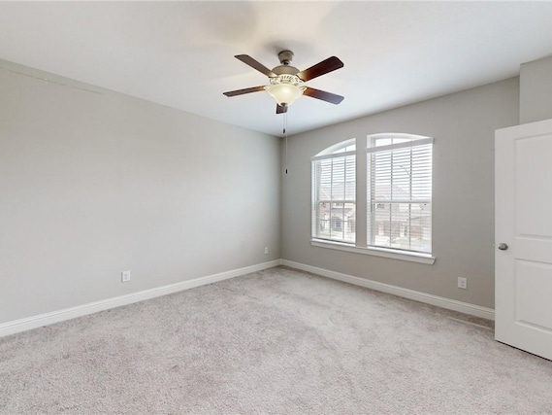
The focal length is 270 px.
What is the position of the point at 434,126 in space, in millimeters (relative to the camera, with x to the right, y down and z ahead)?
(1960, -1000, 3301)

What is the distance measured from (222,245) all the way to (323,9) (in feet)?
11.3

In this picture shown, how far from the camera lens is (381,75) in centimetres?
270

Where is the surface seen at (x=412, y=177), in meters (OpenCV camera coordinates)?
(1.82, -0.40, 3.54)

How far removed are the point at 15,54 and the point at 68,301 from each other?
242cm

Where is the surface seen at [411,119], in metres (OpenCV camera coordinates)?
(1.78, -1.16, 3.49)

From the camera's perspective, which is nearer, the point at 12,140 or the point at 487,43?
the point at 487,43

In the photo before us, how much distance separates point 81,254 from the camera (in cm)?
299

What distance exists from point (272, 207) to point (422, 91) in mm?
3039

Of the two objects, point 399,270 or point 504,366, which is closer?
point 504,366

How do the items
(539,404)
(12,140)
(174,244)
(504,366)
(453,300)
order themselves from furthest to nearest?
1. (174,244)
2. (453,300)
3. (12,140)
4. (504,366)
5. (539,404)

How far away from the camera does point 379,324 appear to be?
2780 mm

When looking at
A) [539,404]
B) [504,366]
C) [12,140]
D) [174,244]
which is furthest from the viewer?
[174,244]

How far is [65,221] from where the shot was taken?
2892mm

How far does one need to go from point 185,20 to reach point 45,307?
3.03 m

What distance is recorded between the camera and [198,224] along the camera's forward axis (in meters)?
4.07

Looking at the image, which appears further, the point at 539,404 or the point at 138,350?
the point at 138,350

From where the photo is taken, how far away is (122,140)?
328cm

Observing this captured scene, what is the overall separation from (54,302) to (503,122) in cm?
507

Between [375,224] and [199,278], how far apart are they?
276 centimetres

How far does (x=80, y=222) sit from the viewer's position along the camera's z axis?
298 cm

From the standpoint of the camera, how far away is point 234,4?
177 centimetres

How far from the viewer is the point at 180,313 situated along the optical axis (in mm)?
3058
